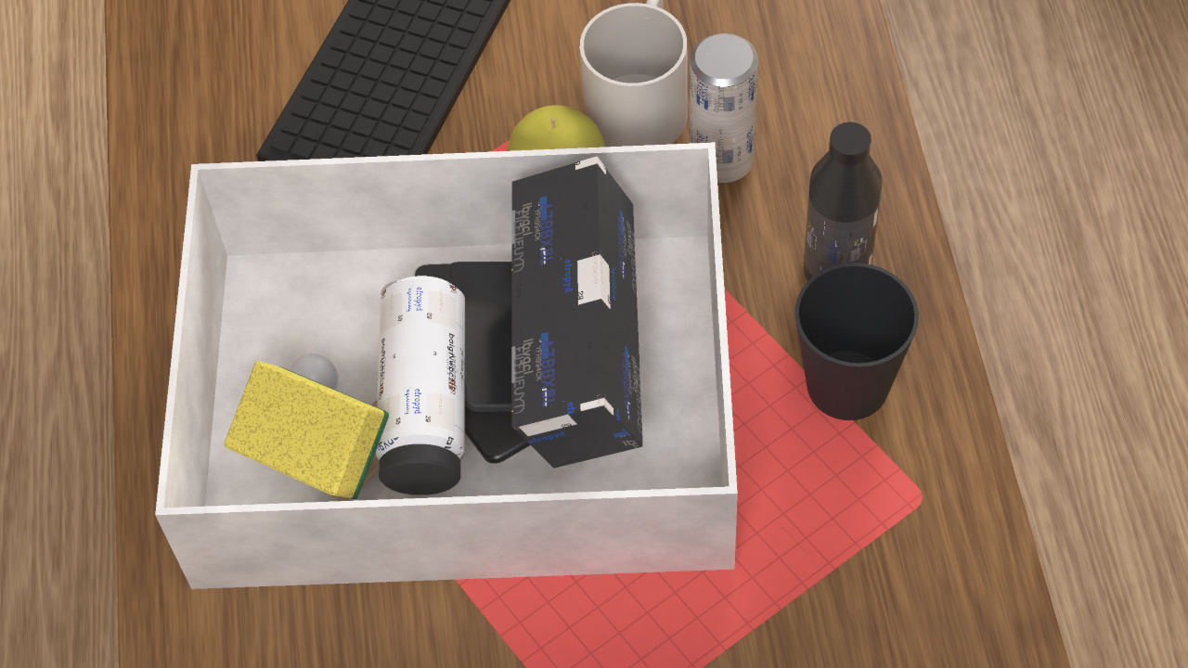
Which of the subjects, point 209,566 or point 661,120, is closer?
point 209,566

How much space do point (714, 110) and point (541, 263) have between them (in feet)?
0.698

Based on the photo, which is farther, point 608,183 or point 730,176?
point 730,176

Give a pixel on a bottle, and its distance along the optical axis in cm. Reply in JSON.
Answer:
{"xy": [843, 202], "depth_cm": 152.8}

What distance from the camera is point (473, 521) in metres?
1.436

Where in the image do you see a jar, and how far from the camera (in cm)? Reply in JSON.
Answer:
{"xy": [421, 385], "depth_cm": 147.3}

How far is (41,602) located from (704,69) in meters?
1.068

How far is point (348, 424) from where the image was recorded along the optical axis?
56.84 inches

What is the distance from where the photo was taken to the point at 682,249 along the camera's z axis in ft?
5.437

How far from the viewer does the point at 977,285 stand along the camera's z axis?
2.405m

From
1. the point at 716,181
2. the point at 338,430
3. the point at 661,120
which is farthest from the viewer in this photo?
the point at 661,120

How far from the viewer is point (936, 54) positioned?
8.496 ft

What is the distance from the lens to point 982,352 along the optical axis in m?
2.357

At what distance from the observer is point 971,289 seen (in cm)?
240.3

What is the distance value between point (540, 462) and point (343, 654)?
20.7 cm

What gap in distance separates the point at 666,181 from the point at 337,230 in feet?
0.879

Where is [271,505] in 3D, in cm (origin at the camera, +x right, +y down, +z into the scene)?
(-22.2, 11.8, 141.8)

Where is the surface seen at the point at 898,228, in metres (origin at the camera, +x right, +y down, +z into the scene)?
(0.246, -0.085, 1.663)

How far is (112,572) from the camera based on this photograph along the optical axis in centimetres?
225.5
